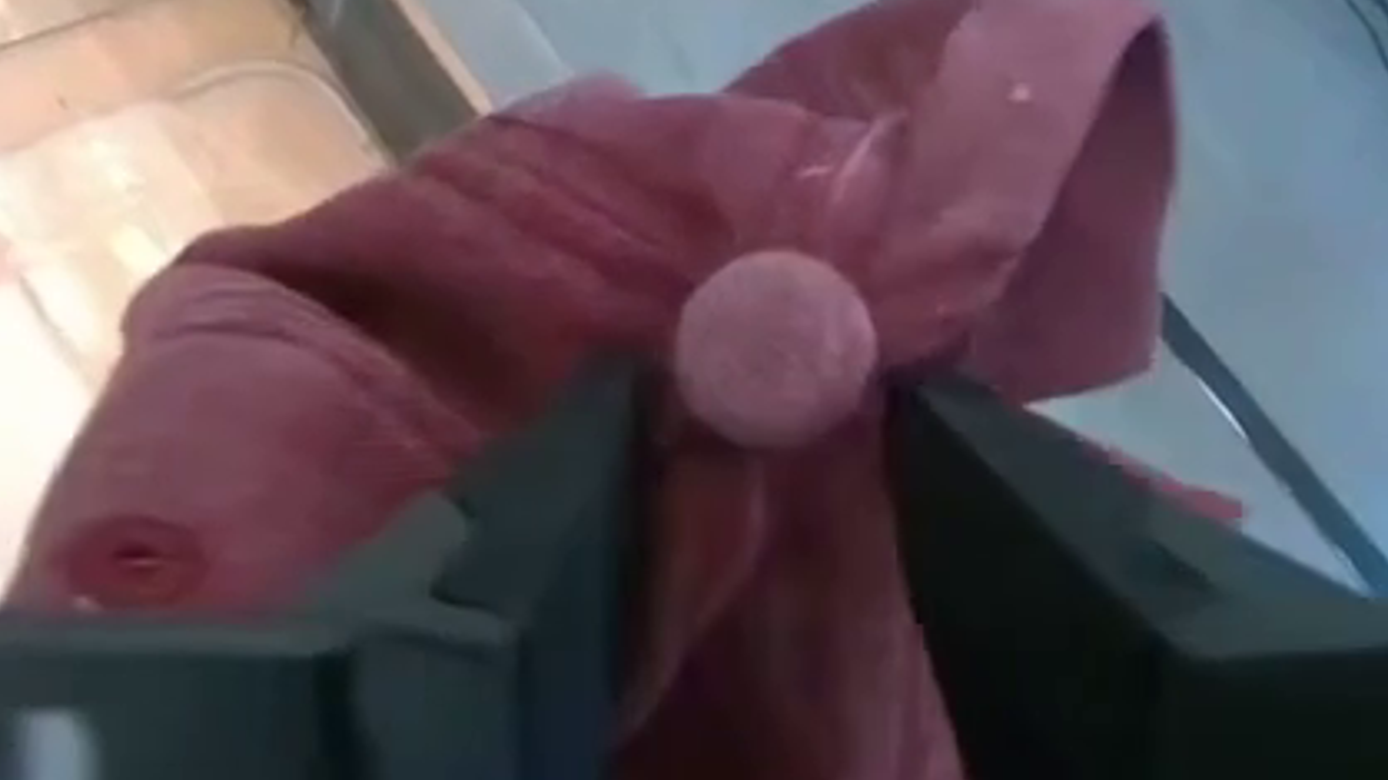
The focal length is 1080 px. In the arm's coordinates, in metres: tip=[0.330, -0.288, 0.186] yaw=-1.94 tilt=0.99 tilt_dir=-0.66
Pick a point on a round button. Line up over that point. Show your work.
Round button: at (778, 346)
Where the gripper would land: (756, 425)
Offset right in the image: about -0.006 m, ignoring height (the point only appears right of the landing spot because of the viewpoint)
Offset up in the image: about 0.000 m
Image right, in the arm's axes = (cos(yaw), sin(yaw)) = (cos(-1.94), sin(-1.94)) = (-0.361, -0.933)
Image up, in the arm's axes = (-sin(yaw), cos(yaw)) = (0.933, -0.361)
Move = offset right * image right + offset up * image up = -0.006 * (-0.361, -0.933) + 0.000 * (0.933, -0.361) = (0.002, 0.006) m
New position = tip + move = (0.330, -0.288) + (0.002, 0.006) = (0.332, -0.282) m
Distance to move = sqrt(0.002^2 + 0.006^2) = 0.006 m
Lined up before the move (within 0.02 m)? 0.006 < 0.02, so yes
